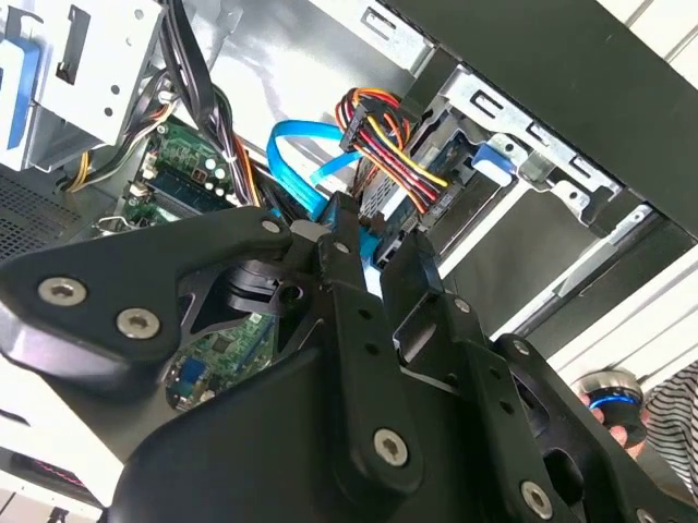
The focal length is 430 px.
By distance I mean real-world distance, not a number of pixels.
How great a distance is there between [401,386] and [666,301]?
0.422m

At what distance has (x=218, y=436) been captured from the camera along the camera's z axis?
64 millimetres

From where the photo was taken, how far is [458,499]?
0.071 m

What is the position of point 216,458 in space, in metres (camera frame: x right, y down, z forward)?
(-0.018, 0.028, 0.061)

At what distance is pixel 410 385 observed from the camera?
0.296 ft

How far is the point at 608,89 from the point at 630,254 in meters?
0.070

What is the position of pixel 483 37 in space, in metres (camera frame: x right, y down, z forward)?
(0.044, -0.071, 0.138)

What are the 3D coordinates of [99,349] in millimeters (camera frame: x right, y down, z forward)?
(-36, 13, 62)

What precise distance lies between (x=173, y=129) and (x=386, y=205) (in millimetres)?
205

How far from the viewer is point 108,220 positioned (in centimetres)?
34.9

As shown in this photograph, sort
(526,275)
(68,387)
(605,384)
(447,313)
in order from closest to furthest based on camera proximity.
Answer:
(68,387)
(447,313)
(526,275)
(605,384)

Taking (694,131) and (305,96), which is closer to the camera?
(694,131)

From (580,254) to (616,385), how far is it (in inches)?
12.67

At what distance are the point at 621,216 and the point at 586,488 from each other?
120mm

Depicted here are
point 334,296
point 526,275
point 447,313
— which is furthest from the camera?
point 526,275

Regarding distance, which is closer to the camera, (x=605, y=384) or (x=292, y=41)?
(x=292, y=41)

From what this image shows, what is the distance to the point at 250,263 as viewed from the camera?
0.107 meters

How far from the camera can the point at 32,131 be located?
0.184 m

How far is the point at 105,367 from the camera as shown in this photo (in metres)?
0.063

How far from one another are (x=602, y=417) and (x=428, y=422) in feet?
1.400

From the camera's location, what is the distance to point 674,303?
1.284ft

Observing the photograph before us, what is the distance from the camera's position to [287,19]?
11.57 inches

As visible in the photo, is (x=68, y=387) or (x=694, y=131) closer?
(x=68, y=387)
